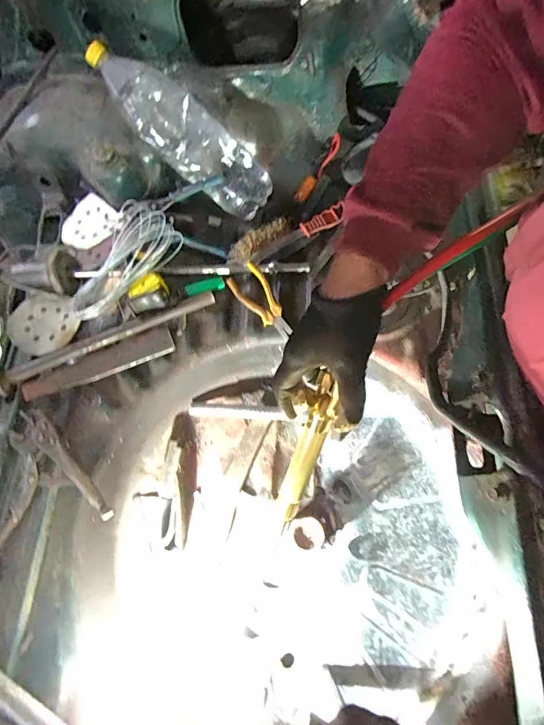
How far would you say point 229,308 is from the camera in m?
0.716

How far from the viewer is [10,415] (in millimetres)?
666

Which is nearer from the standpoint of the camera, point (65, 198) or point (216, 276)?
point (216, 276)

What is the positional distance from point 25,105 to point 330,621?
1050 mm

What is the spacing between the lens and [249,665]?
0.646 metres

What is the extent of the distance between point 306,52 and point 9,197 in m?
0.728

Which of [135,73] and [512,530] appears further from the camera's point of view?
[135,73]

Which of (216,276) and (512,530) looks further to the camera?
(216,276)

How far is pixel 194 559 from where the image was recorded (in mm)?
710

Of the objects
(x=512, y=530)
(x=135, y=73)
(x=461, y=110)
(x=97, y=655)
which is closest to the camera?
(x=461, y=110)

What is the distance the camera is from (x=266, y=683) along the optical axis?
63.2cm

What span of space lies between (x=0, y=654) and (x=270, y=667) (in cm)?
39.0

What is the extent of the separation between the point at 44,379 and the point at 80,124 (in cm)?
44.6

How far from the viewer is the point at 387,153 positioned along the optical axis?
33.8cm

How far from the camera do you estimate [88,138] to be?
2.363 feet

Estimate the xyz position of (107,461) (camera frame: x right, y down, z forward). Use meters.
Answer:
(-0.261, 0.158, 0.644)

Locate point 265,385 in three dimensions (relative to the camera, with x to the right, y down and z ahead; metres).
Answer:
(-0.012, 0.045, 0.804)

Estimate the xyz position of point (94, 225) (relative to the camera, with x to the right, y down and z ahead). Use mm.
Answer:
(-341, -263, 777)

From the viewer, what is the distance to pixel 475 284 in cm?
43.4

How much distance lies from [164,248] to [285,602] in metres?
0.637

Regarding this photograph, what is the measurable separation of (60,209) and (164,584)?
2.414 ft

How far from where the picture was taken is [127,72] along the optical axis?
643mm

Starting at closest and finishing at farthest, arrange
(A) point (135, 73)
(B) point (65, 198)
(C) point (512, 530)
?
(C) point (512, 530)
(A) point (135, 73)
(B) point (65, 198)
